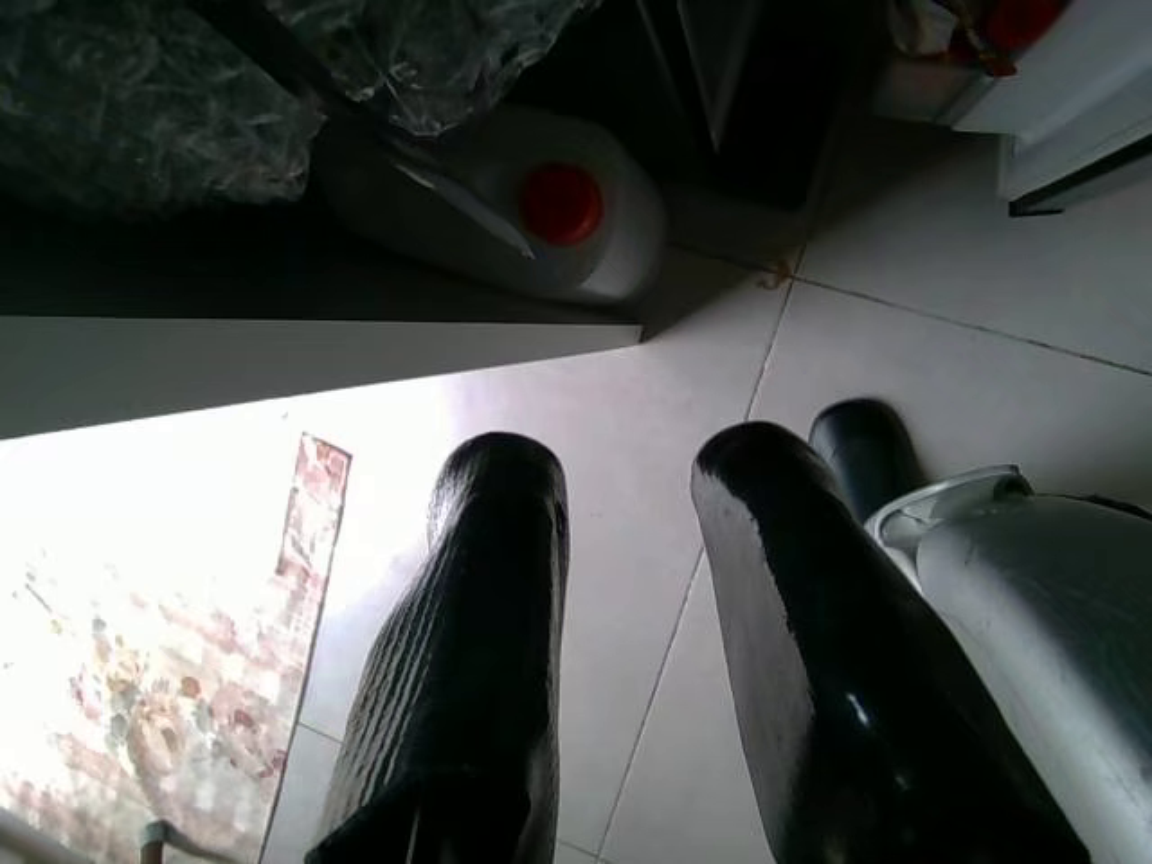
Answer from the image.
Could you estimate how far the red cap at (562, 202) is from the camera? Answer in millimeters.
approximately 378 mm
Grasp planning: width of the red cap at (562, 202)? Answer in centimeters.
approximately 4.3 cm
